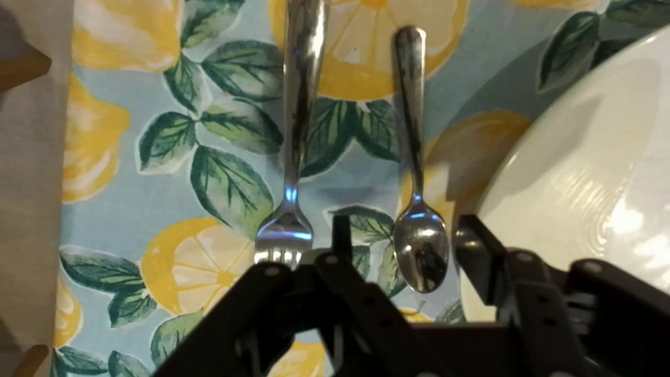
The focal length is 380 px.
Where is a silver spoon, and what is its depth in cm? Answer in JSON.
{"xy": [420, 232], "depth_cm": 19.0}
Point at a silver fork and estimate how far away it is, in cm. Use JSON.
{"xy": [285, 236], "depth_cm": 19.0}
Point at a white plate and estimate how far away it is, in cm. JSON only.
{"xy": [559, 185], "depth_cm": 19.4}
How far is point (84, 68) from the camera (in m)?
0.151
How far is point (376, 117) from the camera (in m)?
0.173
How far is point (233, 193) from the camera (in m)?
0.184
